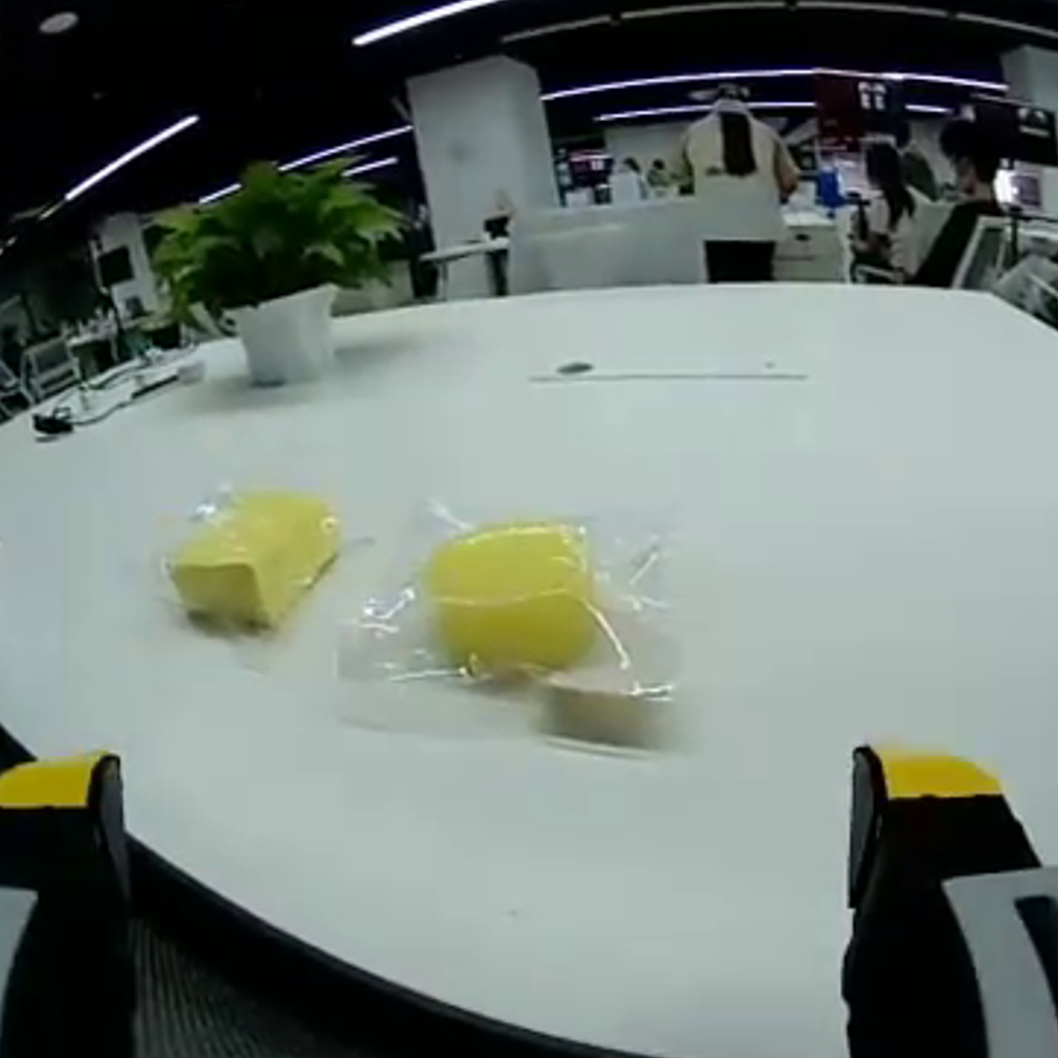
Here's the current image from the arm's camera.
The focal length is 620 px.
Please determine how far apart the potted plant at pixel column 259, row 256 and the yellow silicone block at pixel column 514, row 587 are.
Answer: Approx. 26.5in.
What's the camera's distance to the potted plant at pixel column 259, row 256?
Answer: Approx. 29.0in.
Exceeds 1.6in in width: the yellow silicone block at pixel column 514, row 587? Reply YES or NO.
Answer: YES.
